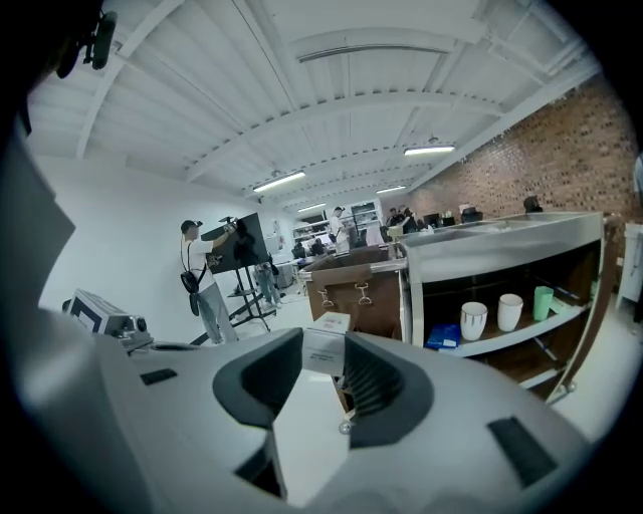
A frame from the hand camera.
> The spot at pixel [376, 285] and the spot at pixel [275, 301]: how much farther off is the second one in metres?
2.64 metres
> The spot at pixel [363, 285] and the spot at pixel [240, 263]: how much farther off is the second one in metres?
1.82 metres
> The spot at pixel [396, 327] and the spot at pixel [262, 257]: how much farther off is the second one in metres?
1.74 metres
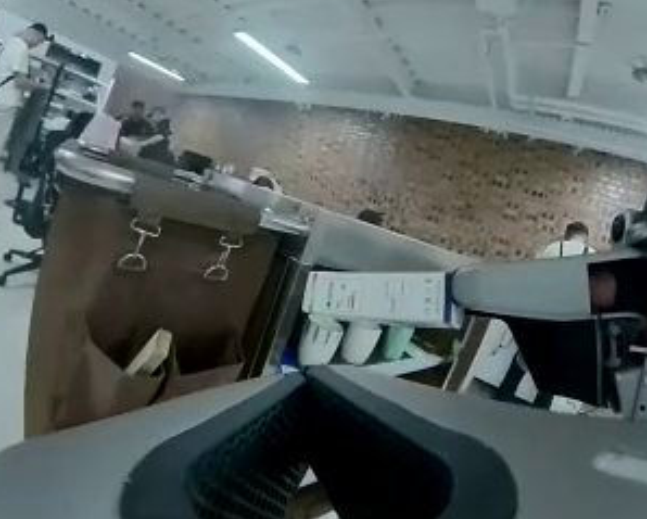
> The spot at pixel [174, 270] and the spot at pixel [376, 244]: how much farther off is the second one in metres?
0.17 metres
